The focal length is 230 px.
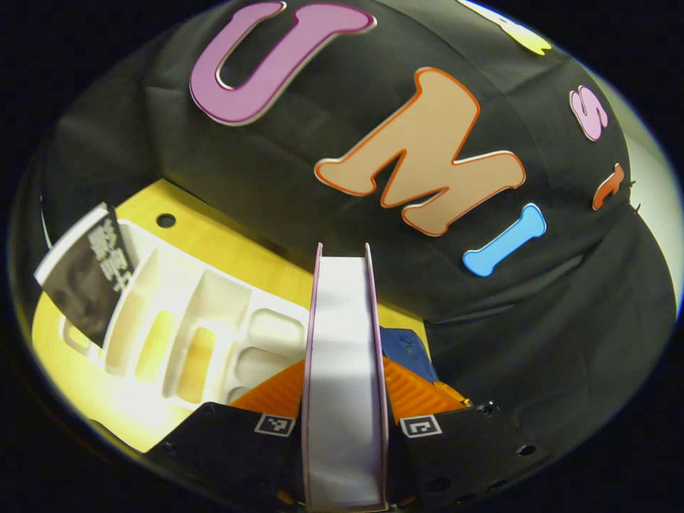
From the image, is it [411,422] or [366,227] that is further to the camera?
[366,227]

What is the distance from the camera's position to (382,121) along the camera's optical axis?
0.29m

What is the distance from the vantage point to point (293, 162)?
372mm

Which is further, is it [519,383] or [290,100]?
[519,383]

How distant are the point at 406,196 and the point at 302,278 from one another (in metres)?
0.39

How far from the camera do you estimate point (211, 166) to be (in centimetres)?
40.2

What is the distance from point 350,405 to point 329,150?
14.92 inches

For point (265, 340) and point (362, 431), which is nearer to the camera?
point (362, 431)

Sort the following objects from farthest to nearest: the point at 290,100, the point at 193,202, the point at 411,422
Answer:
the point at 193,202, the point at 290,100, the point at 411,422

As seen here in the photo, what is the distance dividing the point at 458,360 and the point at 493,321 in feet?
0.96

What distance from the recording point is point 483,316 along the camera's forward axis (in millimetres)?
765

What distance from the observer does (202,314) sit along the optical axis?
1.242 ft

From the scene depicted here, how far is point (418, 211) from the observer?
1.434 feet

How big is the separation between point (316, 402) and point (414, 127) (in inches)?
14.74

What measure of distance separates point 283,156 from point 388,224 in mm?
265

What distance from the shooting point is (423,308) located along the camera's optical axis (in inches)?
29.56

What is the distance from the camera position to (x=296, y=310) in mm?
334

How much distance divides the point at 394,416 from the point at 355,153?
37.4cm

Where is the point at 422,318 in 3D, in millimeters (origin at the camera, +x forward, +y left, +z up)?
(886, -340, -298)

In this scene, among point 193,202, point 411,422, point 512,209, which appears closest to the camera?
point 411,422

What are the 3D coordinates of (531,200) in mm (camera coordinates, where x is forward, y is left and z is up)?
(379, -440, 152)

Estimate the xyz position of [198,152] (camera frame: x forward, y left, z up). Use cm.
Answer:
(37.1, 31.0, 25.6)

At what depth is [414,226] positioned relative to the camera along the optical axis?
475mm
